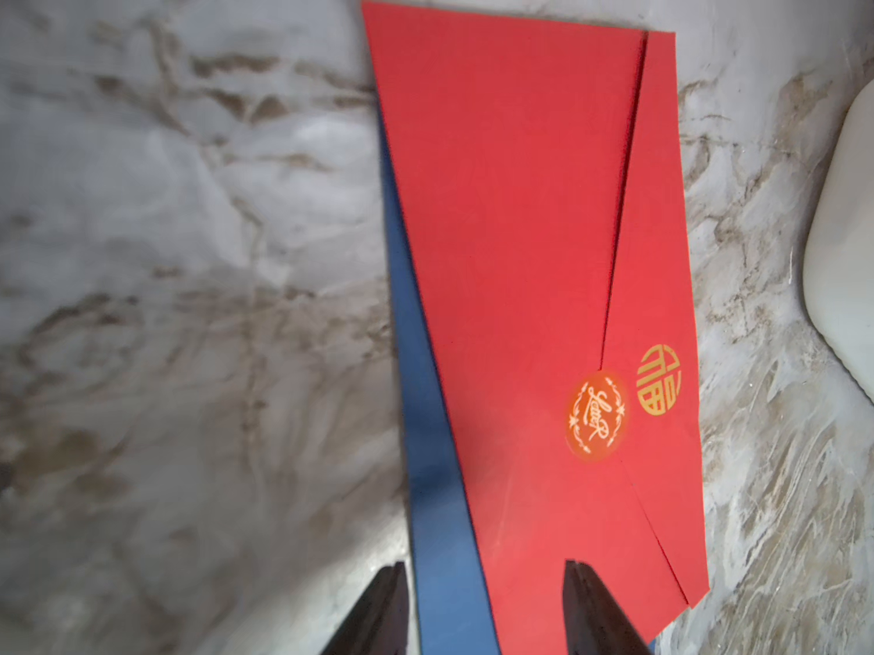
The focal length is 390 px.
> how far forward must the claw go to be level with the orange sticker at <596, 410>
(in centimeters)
5.8
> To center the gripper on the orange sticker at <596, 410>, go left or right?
right
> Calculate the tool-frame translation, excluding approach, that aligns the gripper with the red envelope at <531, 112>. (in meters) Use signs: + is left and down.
[-0.013, -0.097]
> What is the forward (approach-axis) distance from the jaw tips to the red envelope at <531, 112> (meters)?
0.075
